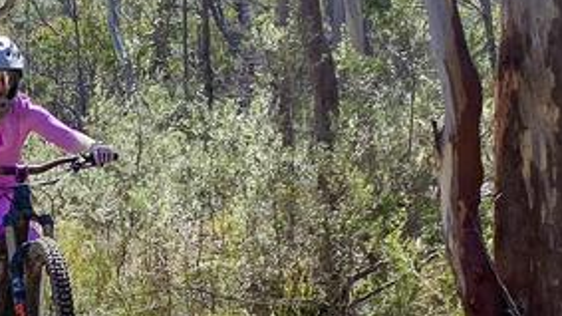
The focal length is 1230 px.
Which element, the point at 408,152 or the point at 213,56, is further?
the point at 213,56

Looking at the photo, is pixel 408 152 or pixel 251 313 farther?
pixel 408 152

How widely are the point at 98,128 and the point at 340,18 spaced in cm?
1079

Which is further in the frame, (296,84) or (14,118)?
(296,84)

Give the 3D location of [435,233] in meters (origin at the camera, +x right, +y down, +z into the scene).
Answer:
(0.90, 0.44, 7.35)

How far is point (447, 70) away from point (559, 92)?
1.41ft

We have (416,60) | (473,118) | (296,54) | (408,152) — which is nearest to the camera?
(473,118)

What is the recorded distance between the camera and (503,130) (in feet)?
16.2

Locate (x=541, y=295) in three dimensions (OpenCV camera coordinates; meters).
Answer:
(0.99, 0.53, 4.85)

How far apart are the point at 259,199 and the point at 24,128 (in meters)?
1.25

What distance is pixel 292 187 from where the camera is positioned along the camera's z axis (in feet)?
19.9

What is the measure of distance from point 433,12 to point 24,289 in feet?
7.14

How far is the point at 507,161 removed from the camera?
16.1 feet

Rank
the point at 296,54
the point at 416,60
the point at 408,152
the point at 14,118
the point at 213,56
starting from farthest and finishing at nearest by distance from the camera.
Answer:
the point at 213,56, the point at 416,60, the point at 296,54, the point at 408,152, the point at 14,118

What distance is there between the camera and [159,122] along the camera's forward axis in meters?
13.6

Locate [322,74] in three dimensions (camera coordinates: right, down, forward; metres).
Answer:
(0.40, -0.82, 12.19)

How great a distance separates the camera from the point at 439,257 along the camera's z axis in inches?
269

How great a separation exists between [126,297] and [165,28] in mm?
32002

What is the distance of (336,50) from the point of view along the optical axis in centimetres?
1668

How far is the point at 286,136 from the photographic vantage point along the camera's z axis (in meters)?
11.1

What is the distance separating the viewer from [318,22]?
13.3 metres

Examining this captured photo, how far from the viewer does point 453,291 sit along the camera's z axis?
6324 millimetres

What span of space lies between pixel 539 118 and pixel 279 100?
7.60 m
